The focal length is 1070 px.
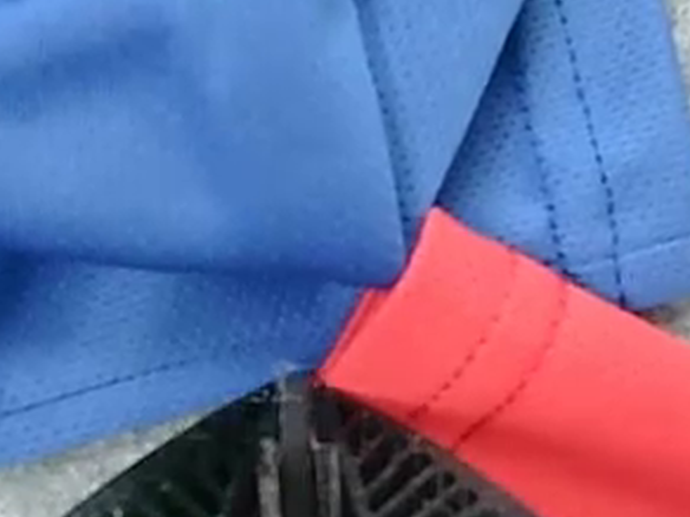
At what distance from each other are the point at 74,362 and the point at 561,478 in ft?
0.183

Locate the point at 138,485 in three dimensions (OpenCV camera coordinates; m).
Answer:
(-0.020, 0.022, 0.105)

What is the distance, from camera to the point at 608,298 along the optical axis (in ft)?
0.410

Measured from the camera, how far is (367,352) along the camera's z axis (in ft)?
0.387

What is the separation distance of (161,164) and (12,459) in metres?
0.042

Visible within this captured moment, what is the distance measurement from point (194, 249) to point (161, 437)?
0.032 metres

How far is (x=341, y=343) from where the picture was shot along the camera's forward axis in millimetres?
121

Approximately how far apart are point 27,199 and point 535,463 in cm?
6.1

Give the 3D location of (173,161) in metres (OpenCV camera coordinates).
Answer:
(-0.016, -0.009, 0.101)

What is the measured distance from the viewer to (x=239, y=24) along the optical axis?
98mm

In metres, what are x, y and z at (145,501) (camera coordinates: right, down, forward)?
(-0.019, 0.023, 0.103)

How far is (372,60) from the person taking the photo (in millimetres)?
105

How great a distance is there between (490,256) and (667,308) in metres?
0.031

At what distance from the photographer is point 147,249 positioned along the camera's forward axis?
10.4 cm

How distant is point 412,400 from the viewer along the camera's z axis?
0.391 feet

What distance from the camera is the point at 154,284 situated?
122 millimetres

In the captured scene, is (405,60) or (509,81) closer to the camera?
(405,60)

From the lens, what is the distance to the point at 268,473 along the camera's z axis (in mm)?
114

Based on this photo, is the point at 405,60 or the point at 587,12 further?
the point at 587,12
